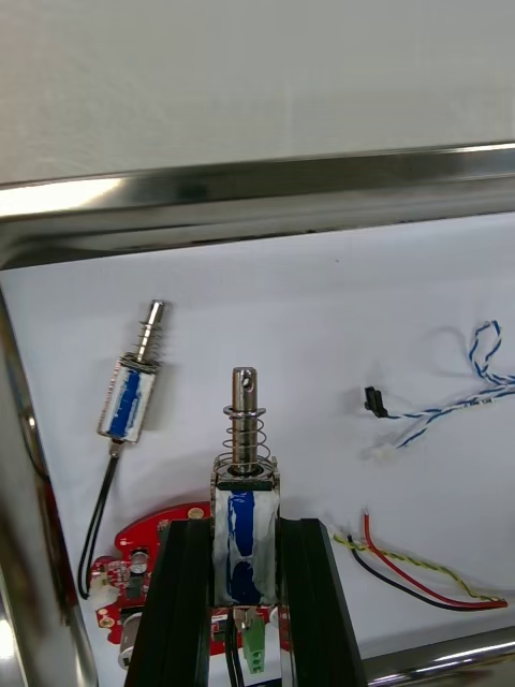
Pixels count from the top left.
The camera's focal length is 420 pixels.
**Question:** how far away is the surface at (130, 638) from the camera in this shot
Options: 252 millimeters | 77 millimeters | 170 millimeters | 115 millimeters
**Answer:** 170 millimeters

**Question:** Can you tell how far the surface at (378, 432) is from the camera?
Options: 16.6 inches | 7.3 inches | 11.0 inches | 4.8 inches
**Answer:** 7.3 inches

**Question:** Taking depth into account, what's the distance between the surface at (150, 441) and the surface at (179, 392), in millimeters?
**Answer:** 24 millimeters

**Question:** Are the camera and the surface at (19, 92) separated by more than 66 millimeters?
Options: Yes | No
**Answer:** Yes

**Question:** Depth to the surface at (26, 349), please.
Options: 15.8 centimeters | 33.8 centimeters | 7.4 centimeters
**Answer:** 15.8 centimeters

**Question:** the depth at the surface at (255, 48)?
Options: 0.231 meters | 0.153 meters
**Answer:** 0.153 meters

